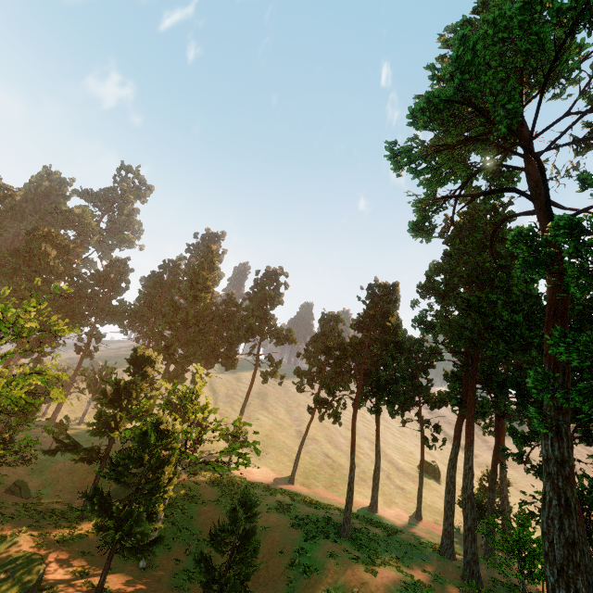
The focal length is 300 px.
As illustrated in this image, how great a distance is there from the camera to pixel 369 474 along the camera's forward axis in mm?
48062

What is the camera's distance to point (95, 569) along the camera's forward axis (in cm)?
1706

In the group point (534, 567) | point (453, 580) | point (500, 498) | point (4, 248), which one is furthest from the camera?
point (4, 248)

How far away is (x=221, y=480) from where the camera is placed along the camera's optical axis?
30750 mm

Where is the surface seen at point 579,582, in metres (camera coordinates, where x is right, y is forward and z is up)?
(11.51, 12.05, -11.62)

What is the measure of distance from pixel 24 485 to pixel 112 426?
31.6 ft

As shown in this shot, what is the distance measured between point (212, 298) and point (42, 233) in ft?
94.7

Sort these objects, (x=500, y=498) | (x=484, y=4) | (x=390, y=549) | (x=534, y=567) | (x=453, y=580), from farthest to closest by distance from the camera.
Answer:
(x=500, y=498)
(x=484, y=4)
(x=390, y=549)
(x=453, y=580)
(x=534, y=567)

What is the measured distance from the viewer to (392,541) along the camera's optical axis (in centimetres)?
2542

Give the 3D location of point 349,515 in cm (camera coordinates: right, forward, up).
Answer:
(433, 2409, -1781)

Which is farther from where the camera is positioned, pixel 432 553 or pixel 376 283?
pixel 376 283

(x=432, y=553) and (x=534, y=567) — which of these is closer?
(x=534, y=567)

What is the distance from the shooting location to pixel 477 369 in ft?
95.1

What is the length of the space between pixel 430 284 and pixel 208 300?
35460 millimetres

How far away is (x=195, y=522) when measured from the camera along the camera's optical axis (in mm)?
23266

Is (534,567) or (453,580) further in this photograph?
(453,580)

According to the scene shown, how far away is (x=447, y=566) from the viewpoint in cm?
2386

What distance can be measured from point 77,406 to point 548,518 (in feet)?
242

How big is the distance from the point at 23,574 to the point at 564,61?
4048 centimetres

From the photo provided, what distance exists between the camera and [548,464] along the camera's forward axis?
14.5 m

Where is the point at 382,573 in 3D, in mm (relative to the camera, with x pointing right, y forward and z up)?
(5718, 19781, -18452)

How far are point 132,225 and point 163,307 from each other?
35678mm

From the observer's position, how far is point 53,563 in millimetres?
16391
